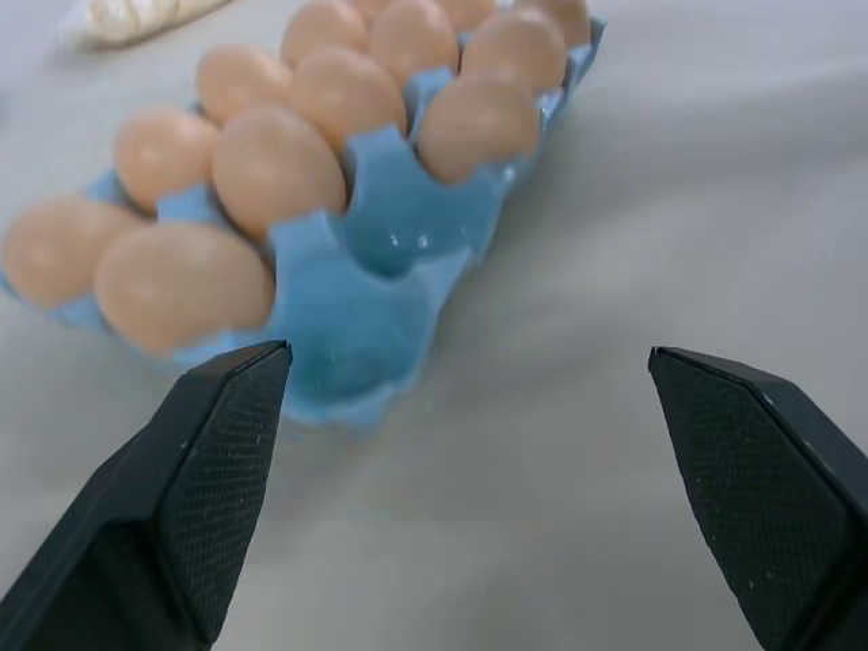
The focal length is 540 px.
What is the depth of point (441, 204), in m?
0.155
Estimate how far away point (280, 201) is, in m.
0.145
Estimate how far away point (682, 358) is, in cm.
9.2
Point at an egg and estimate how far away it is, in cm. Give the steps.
Location: (179, 284)
Edge pixels: (103, 309), (260, 259)
Size in the image = sqrt((260 - 103)^2 + (309 - 259)^2) = 165 px
Real size: about 4.1 cm
Distance from the camera = focal length * real size / size in the image = 540 * 4.1 / 165 = 13.4 cm
